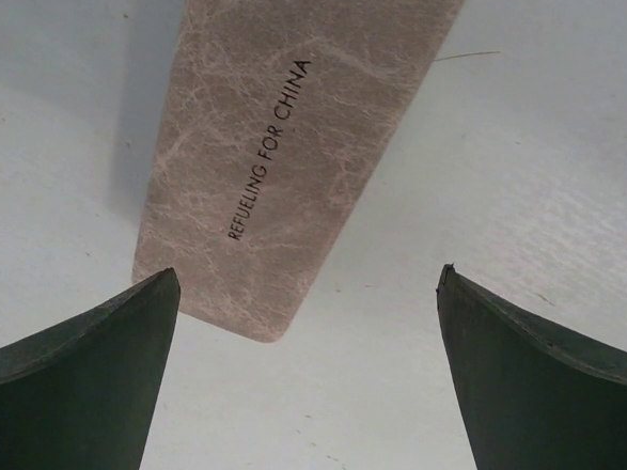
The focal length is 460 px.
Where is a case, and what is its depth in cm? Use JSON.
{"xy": [303, 135], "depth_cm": 13.2}
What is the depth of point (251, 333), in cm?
18.3
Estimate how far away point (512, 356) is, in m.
0.10
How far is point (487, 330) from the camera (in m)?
0.11
